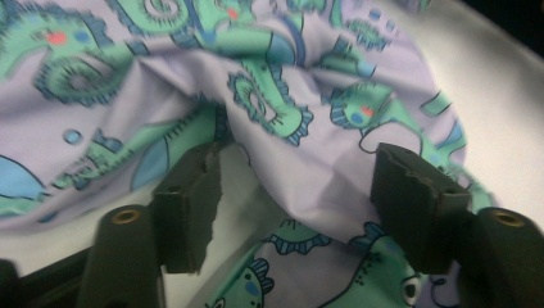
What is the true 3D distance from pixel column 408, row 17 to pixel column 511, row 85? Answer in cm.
Approx. 10.5 centimetres.
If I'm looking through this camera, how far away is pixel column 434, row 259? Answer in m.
Approx. 0.072 metres.
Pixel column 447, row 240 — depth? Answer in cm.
Approx. 7.0 centimetres.
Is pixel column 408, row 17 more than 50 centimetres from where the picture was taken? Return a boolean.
False
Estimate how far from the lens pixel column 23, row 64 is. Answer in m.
Approx. 0.125 metres.
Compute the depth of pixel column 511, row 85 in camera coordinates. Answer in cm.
Approx. 23.6 centimetres.
